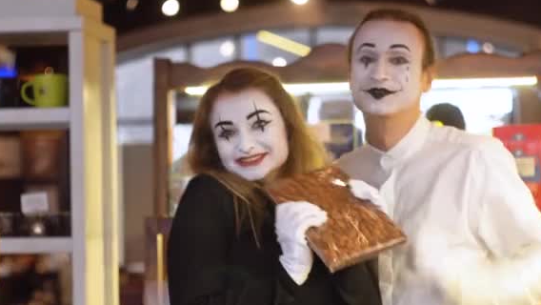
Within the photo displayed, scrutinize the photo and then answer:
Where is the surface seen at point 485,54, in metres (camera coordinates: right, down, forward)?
(0.66, -0.30, 2.73)

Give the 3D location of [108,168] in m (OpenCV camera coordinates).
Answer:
(-0.57, 0.06, 3.09)

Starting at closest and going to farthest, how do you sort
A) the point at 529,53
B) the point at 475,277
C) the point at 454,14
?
the point at 475,277 < the point at 529,53 < the point at 454,14

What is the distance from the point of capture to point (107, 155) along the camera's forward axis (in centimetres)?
309

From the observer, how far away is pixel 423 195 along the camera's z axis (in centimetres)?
161

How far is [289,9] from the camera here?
6.64 m

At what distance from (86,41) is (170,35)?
4.36m

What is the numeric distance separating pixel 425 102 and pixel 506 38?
13.9 feet

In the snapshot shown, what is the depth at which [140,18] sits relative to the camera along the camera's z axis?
6748 mm

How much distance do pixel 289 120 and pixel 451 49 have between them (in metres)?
5.54

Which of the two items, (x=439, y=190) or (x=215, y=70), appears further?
(x=215, y=70)

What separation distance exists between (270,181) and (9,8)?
166 centimetres

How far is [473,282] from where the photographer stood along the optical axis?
1.54 m

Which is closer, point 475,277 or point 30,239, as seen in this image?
point 475,277

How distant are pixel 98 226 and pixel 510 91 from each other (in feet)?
4.72

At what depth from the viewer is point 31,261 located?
2.97 meters

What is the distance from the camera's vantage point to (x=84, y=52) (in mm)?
2873

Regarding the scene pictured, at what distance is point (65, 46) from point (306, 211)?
71.0 inches

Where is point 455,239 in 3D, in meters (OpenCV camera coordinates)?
(0.33, 0.16, 1.58)

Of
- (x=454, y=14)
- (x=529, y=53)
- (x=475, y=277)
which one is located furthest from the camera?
(x=454, y=14)

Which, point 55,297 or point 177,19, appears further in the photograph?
point 177,19

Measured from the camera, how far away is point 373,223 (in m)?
1.50

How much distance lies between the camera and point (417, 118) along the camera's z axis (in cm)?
168
